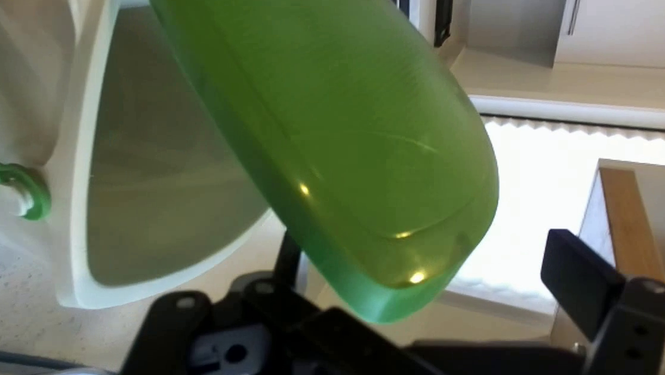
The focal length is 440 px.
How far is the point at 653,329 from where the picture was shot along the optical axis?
0.089 metres

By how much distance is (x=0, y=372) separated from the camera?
1.241 ft

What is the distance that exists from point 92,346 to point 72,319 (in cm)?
4.6

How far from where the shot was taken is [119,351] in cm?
50.2

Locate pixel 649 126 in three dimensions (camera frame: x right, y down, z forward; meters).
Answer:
(1.056, -0.203, 1.445)

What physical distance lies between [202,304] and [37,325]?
0.394 m

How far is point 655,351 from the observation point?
0.083 meters

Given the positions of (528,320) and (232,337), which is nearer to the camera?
(232,337)

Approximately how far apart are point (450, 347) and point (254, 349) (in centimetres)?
5.1

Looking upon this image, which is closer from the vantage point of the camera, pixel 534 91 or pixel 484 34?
pixel 534 91

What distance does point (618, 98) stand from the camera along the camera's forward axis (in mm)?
1505

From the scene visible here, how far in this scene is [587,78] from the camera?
1.672 metres

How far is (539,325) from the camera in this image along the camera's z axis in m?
0.725

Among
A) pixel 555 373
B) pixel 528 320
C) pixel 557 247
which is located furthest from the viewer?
pixel 528 320

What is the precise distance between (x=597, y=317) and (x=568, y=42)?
1954 millimetres

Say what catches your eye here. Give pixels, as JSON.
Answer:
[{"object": "lid", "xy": [362, 127]}]

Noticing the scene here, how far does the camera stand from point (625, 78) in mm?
1633

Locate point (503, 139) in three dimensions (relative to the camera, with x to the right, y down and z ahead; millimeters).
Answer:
(623, -176, 1588)
